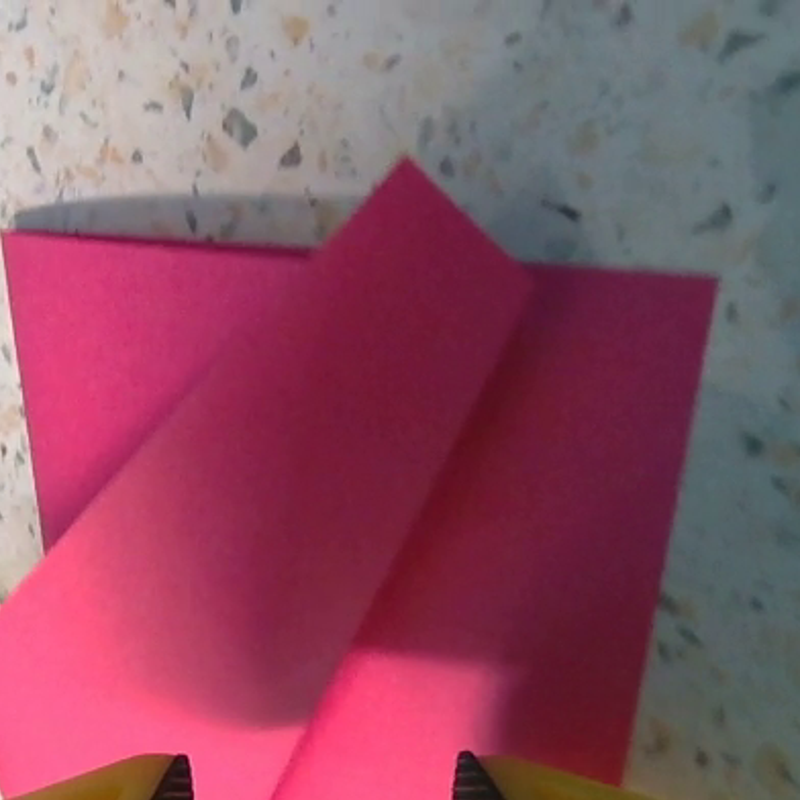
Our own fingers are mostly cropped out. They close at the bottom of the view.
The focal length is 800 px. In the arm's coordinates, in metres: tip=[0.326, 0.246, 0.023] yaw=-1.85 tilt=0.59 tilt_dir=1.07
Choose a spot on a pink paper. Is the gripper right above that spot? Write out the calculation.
Pink paper: pixel (190, 617)
Spot straight below the gripper: (382, 733)
Gap right in the image ~ -0.025 m
Gap up in the image ~ 0.012 m
Image right, in the arm's axes = (cos(yaw), sin(yaw)) = (cos(-1.85), sin(-1.85)) = (-0.276, -0.961)
Image up, in the arm's axes = (-sin(yaw), cos(yaw)) = (0.961, -0.276)
Move = gap right * image right + gap up * image up = -0.025 * (-0.276, -0.961) + 0.012 * (0.961, -0.276) = (0.018, 0.021) m
New position = tip + move = (0.326, 0.246) + (0.018, 0.021) = (0.344, 0.267) m
Length of the move = sqrt(0.018**2 + 0.021**2) = 0.028 m
Lined up (within 0.02 m)? 0.028 >= 0.02, so no
